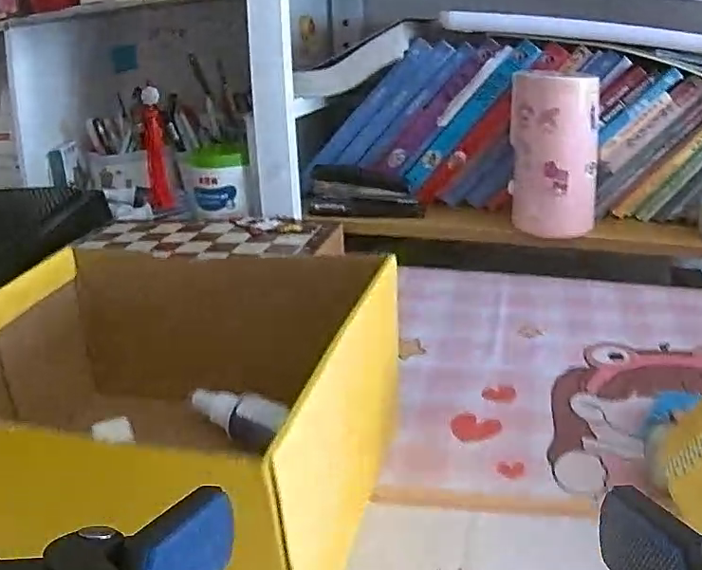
Need depth of point (237, 272) from the camera. Answer in inches. Roughly is fine. Spell it out. -> Seventeen inches
which one closer to camera, point (389, 157) or point (361, 335)? -> Point (361, 335)
Distance from point (389, 157) to point (304, 275)? Answer in inches. Roughly is fine. Spell it out. -> Fifteen inches
